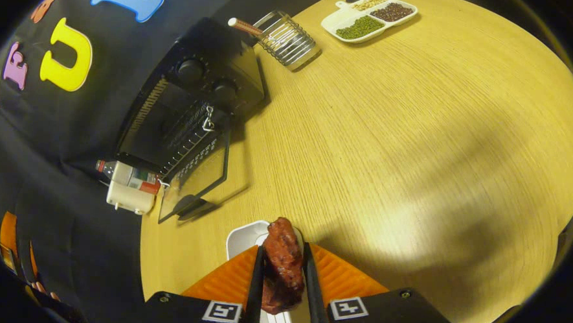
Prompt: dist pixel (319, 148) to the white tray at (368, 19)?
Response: 24.6 centimeters.

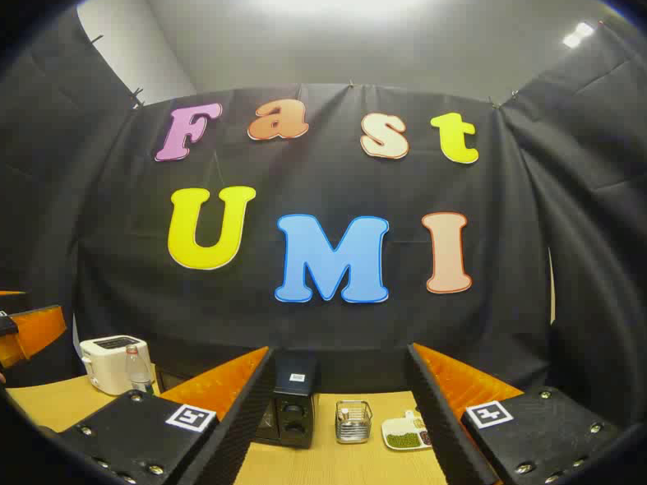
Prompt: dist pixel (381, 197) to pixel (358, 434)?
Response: 77.3 centimeters.

